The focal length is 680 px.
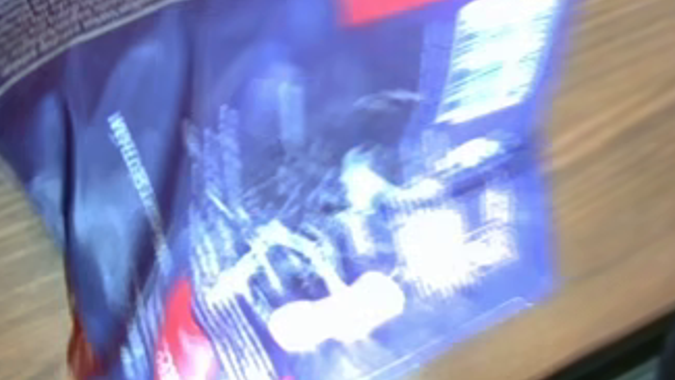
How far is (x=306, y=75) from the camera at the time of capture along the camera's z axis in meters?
0.12

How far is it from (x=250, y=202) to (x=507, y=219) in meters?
0.07

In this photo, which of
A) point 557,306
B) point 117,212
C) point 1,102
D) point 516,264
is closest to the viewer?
point 1,102

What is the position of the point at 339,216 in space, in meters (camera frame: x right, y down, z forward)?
(0.000, 0.006, 0.152)

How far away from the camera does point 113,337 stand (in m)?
0.14

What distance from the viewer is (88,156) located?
0.11m

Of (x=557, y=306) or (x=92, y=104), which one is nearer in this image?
(x=92, y=104)

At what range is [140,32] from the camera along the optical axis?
10.7 cm

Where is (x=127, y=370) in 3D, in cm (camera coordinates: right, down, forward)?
(-4.6, 3.9, 14.8)

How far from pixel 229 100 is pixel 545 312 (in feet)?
0.91

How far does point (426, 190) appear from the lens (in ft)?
0.53

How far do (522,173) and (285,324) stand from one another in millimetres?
69

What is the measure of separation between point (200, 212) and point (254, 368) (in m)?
0.05

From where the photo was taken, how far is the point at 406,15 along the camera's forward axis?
12.5 cm

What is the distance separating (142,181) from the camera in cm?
12.1

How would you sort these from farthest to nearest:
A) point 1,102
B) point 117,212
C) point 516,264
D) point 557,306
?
1. point 557,306
2. point 516,264
3. point 117,212
4. point 1,102

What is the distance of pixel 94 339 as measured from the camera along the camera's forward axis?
0.459 feet

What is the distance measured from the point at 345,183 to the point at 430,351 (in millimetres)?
68

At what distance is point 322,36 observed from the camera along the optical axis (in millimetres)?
119

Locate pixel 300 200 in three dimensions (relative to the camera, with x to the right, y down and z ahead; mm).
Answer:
(-8, 2, 144)

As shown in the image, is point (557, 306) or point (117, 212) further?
point (557, 306)

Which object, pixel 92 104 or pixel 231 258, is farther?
pixel 231 258
